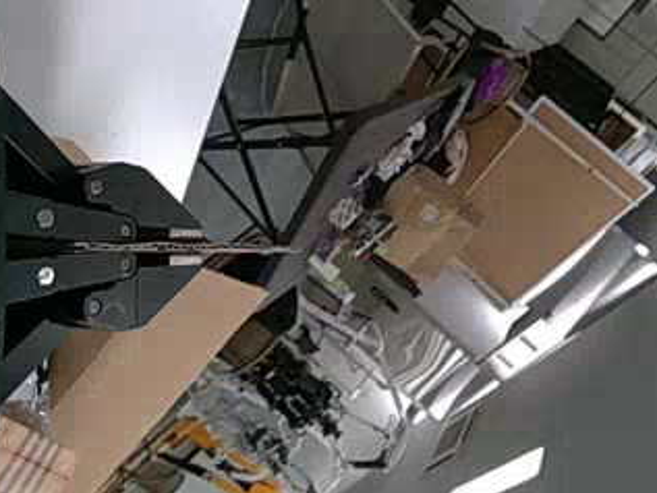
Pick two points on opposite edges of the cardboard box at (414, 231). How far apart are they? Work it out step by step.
Real size ≈ 36.5 cm
Endpoints: (389, 260), (452, 189)
Size in pixels = √((452 - 389)² + (260 - 189)²) = 95 px
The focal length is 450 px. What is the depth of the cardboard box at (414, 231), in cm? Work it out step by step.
Distance from the camera = focal length · real size / size in pixels = 450 · 36.5 / 95 = 172.9 cm
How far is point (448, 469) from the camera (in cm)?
472.4
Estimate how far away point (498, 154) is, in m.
3.053
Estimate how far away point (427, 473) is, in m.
5.061
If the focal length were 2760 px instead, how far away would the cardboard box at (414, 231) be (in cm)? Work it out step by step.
Distance from the camera = focal length · real size / size in pixels = 2760 · 36.5 / 95 = 1060.4 cm
